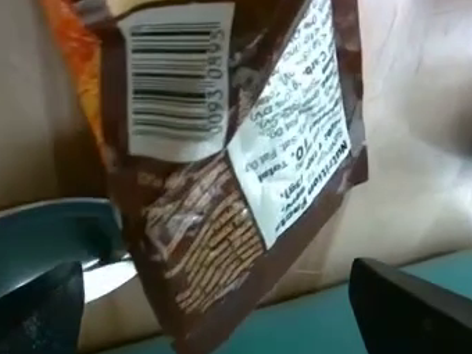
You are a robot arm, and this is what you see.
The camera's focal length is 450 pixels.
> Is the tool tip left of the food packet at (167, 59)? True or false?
false
